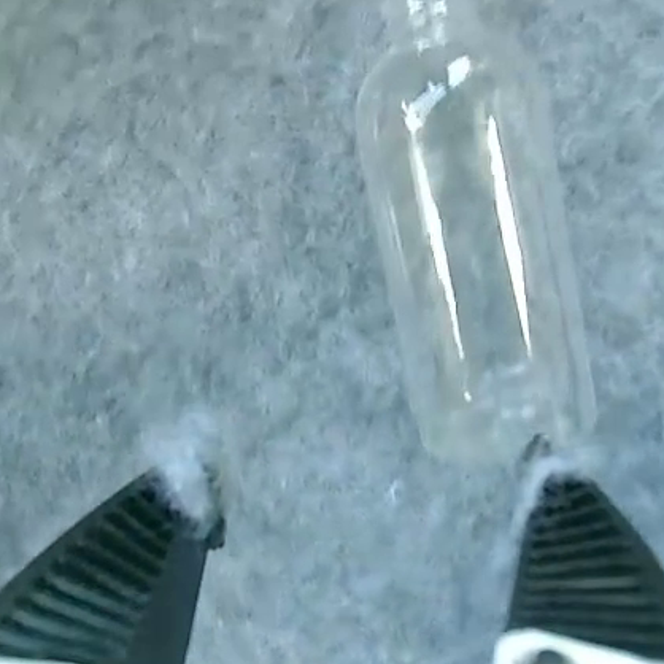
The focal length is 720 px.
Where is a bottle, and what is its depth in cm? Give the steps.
Position in the image: (455, 146)
Opposite edges: (376, 229), (561, 199)
Size in pixels = √((561 - 376)² + (229 - 199)²) = 187 px
Actual size ≈ 4.7 cm
Depth = focal length × actual size / size in pixels = 720 × 4.7 / 187 = 18.1 cm
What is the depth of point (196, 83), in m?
0.186
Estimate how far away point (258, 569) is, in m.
0.214
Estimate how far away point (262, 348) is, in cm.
19.9
